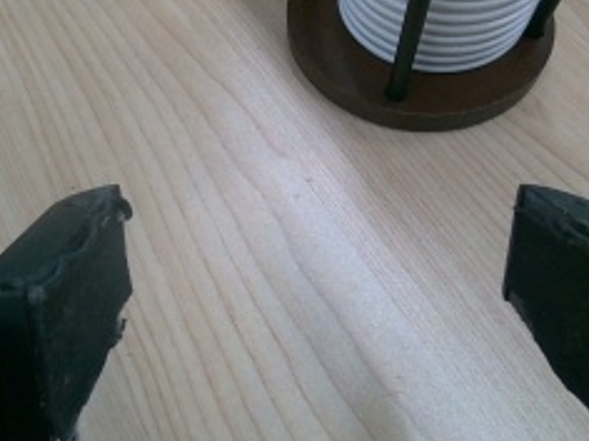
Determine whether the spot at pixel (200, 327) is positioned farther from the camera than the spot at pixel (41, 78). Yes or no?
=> no
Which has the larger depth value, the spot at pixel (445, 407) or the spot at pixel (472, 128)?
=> I think the spot at pixel (472, 128).
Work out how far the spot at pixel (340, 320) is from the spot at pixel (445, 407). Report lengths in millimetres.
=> roughly 40 mm
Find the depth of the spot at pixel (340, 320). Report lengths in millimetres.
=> I'd estimate 177 mm.
